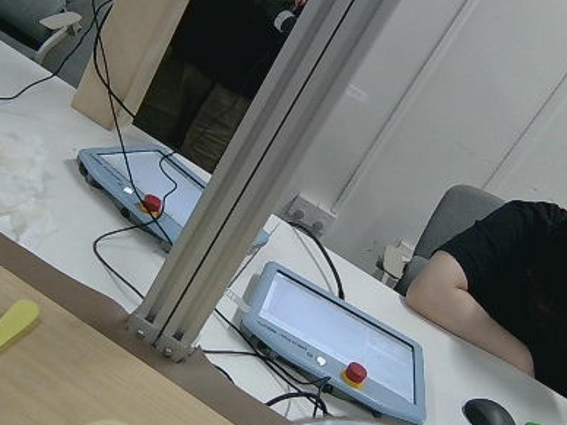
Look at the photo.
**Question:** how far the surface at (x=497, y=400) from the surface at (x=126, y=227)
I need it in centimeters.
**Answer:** Around 70.0 centimeters, point to point.

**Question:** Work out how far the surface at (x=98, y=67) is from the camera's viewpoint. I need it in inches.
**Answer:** 50.0 inches.

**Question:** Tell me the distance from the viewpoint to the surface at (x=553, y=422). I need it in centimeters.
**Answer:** 121.2 centimeters.

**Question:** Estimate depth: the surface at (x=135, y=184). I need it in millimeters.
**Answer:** Its depth is about 1106 millimeters.

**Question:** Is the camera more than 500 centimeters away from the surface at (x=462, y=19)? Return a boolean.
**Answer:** false

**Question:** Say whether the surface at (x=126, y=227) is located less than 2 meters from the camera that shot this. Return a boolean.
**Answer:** true

